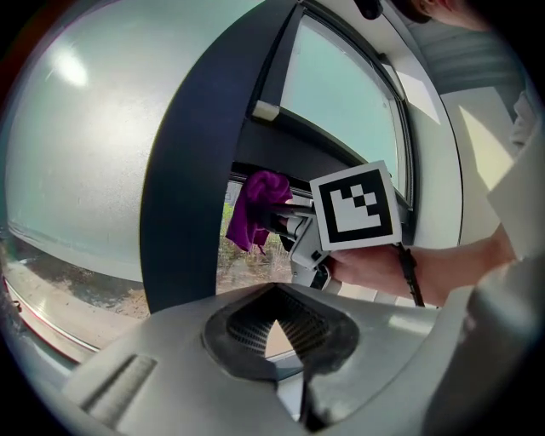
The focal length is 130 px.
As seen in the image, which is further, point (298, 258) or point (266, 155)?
point (266, 155)

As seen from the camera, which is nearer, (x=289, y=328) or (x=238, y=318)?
(x=238, y=318)

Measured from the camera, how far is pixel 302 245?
13.4 cm

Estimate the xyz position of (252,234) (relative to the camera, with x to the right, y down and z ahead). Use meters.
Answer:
(-0.034, 0.025, 0.213)

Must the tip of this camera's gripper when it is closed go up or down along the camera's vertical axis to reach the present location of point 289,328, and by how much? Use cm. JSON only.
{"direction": "down", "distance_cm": 3.7}

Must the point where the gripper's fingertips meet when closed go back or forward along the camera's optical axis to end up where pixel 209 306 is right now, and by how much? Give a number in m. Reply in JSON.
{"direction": "back", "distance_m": 0.045}

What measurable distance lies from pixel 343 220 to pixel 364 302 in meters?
0.067

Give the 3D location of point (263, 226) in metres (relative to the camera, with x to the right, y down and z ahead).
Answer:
(-0.014, 0.009, 0.190)

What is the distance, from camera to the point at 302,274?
0.153 meters

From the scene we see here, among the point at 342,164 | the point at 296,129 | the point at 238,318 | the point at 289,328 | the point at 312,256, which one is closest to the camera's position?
the point at 238,318

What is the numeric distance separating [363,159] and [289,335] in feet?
1.201

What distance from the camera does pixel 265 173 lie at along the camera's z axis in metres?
0.182

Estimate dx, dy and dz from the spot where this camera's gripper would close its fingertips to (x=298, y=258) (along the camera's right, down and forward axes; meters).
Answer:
(0.020, -0.011, 0.025)

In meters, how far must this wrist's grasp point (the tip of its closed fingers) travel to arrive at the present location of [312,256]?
0.041

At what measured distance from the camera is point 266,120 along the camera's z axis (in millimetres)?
166

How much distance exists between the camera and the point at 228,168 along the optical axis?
0.112m

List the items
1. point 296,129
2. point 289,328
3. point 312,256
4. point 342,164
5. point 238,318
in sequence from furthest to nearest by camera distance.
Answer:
point 342,164 > point 296,129 > point 312,256 > point 289,328 > point 238,318

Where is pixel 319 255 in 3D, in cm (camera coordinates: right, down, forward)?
(4.8, 3.7, 12.4)

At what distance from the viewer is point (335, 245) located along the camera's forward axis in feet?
0.357

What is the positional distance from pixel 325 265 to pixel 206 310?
13.2 cm

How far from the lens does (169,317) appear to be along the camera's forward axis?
0.048 meters

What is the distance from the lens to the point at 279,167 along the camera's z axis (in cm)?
20.3

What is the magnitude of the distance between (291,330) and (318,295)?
0.041 m

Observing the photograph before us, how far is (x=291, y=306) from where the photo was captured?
86 mm

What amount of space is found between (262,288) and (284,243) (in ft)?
0.349

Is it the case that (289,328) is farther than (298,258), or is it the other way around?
(298,258)

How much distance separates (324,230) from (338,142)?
0.212m
